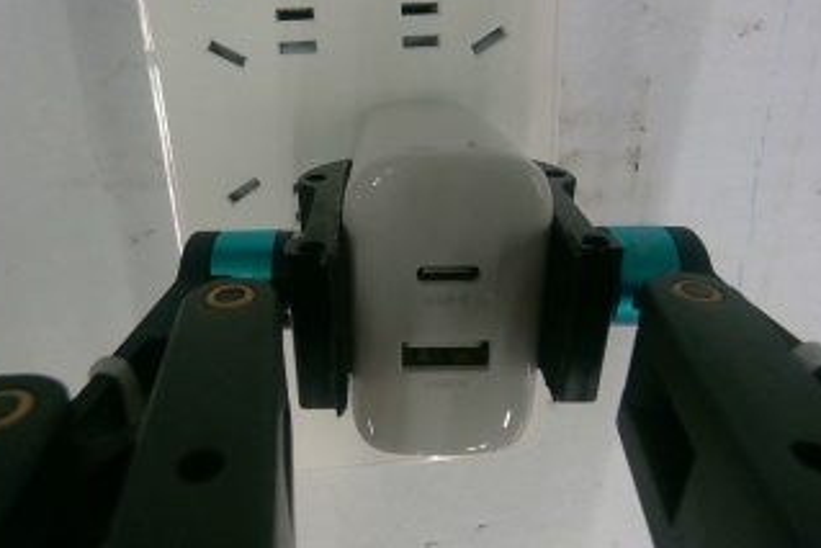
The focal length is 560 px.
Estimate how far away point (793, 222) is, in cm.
17.1
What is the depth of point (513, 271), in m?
0.082
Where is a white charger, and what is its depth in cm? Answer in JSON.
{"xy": [446, 304], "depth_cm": 8.2}
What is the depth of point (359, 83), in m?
0.117
